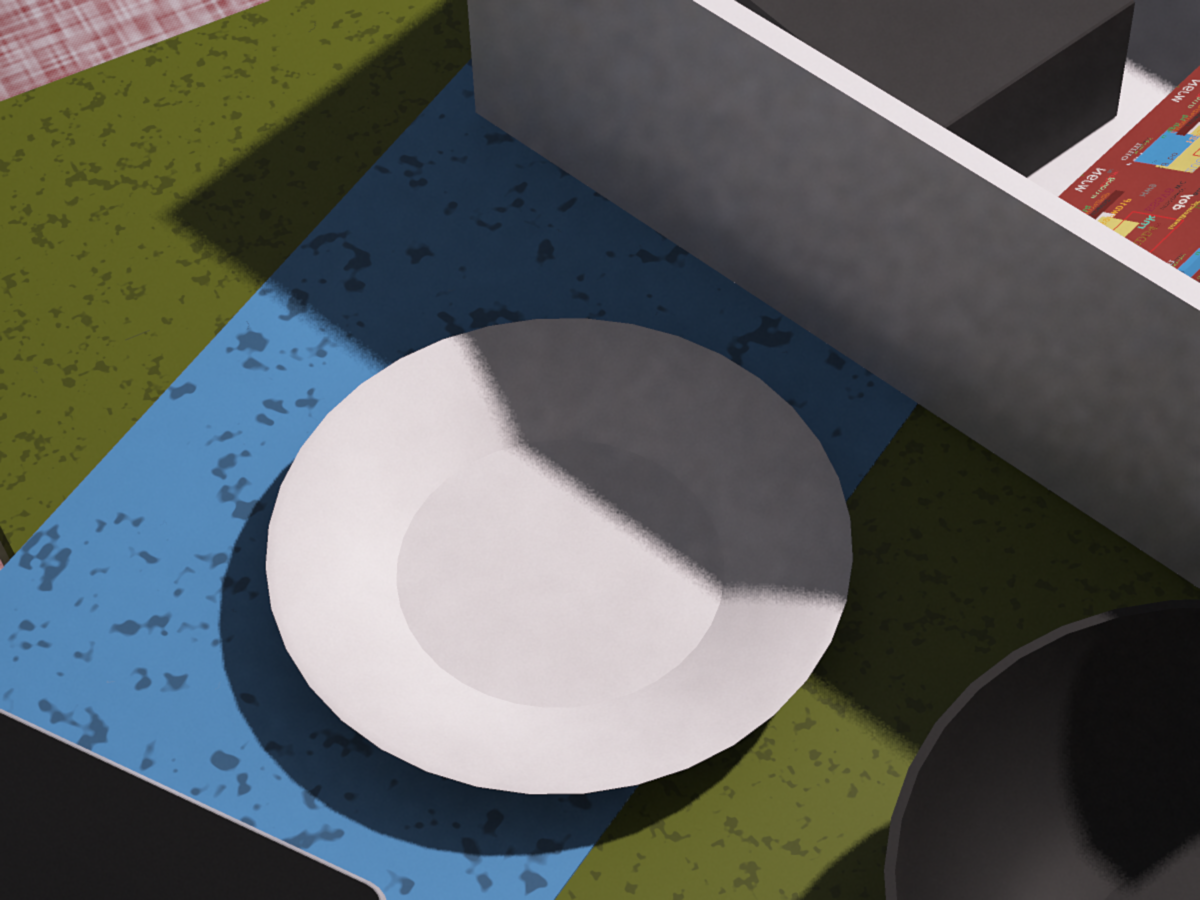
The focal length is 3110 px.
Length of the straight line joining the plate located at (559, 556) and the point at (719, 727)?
8.8 centimeters
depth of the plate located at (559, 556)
98.2 centimeters
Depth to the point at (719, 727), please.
92.7 centimeters
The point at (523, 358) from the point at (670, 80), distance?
10.2 centimeters
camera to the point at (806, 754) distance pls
94.2 centimeters
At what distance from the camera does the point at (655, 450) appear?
100.6 centimeters
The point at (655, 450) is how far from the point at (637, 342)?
3.8 centimeters
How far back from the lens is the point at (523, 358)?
101.8 centimeters
